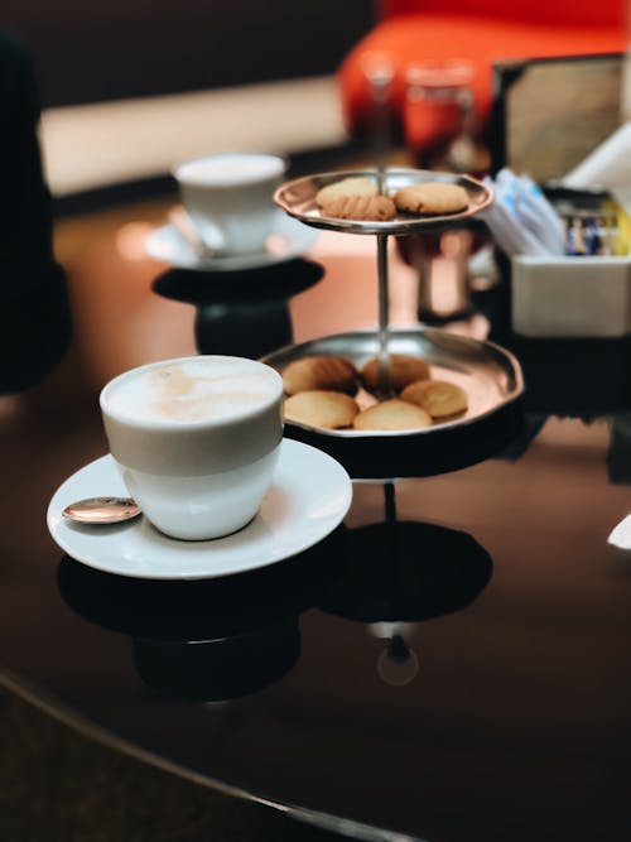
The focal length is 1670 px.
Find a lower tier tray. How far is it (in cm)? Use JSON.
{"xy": [439, 438], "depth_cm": 99.5}
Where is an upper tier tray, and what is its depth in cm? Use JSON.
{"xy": [390, 183], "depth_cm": 108.7}
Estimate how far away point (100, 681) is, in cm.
80.9
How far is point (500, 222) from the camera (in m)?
1.142
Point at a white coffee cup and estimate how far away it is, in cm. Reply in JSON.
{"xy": [196, 441], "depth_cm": 83.9}
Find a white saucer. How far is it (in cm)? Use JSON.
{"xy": [249, 548], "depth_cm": 86.0}
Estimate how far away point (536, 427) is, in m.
1.031
